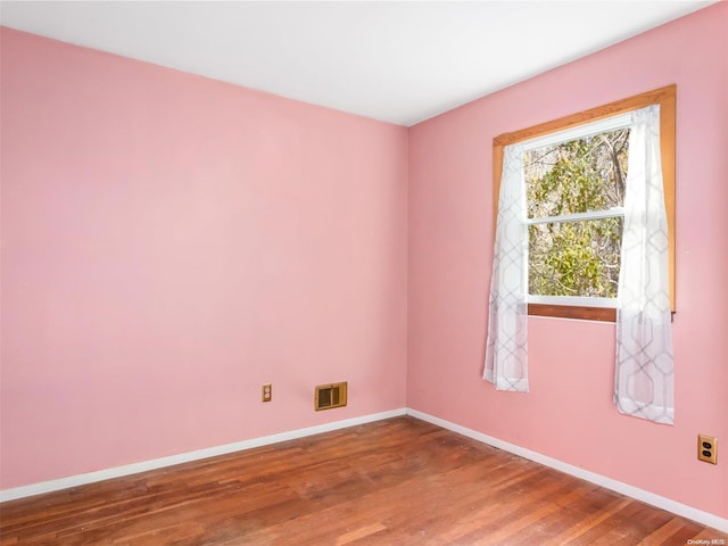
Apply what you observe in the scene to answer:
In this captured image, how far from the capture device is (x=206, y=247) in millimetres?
3018

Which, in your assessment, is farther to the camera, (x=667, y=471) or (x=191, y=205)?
(x=191, y=205)

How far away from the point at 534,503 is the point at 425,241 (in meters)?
2.07

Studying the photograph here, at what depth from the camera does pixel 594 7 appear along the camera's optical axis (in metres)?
2.24

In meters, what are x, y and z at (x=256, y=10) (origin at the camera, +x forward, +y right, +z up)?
(2.27, -0.52, 1.27)

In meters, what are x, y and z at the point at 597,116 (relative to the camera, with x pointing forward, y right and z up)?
(2.66, 1.33, 0.89)

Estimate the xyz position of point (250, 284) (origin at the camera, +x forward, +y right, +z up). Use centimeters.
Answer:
(320, -78, -8)

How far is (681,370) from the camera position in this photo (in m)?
2.30

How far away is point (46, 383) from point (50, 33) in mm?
1865

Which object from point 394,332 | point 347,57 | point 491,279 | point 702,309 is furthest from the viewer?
point 394,332

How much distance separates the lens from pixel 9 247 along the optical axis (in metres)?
2.42

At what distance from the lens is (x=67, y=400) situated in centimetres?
257

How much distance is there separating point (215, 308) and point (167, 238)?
21.2 inches

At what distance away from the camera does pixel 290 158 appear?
337cm

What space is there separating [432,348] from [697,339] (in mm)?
1880

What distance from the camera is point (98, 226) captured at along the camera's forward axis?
8.73 feet

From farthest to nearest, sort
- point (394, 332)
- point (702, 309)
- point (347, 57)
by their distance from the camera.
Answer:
point (394, 332), point (347, 57), point (702, 309)

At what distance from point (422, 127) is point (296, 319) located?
1.89 meters

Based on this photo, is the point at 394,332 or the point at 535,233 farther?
the point at 394,332

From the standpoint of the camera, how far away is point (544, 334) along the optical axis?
295 cm

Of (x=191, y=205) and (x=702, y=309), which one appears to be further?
(x=191, y=205)

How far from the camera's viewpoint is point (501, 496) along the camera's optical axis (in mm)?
2508

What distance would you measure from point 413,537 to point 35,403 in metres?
2.07
